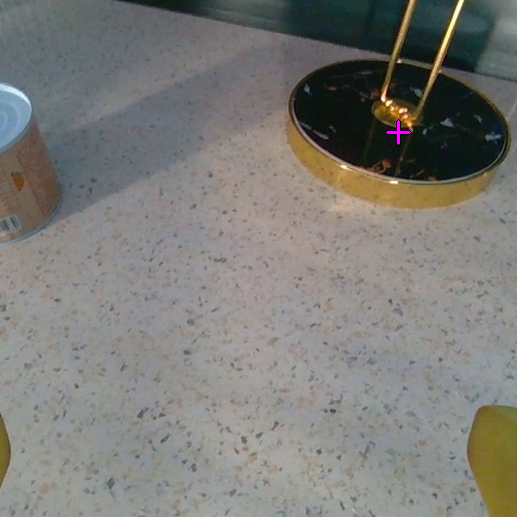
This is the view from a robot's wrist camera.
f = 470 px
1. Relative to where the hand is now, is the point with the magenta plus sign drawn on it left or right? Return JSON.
{"result": "right"}
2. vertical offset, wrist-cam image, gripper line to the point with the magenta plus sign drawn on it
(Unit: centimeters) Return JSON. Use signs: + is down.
{"down_cm": -0.9}
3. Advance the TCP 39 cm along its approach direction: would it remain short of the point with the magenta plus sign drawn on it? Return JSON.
{"result": false}
